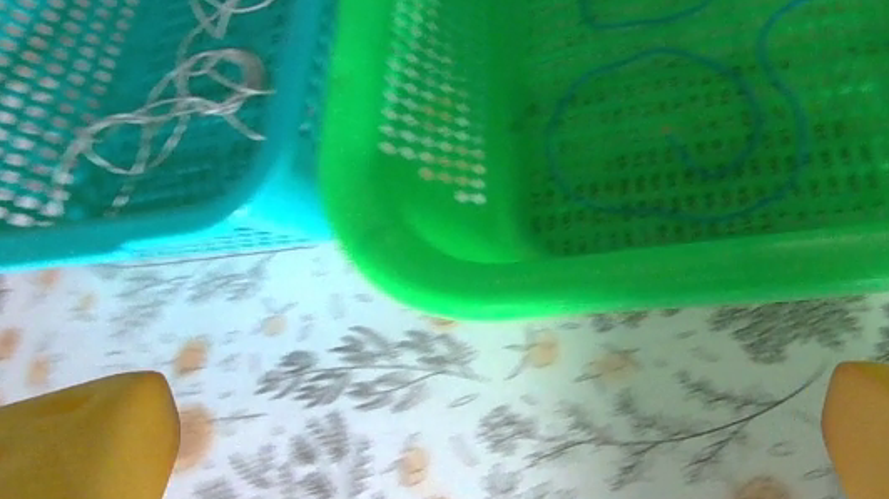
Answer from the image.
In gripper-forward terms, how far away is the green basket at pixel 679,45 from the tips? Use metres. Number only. 0.224
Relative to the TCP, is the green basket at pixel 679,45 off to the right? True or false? True
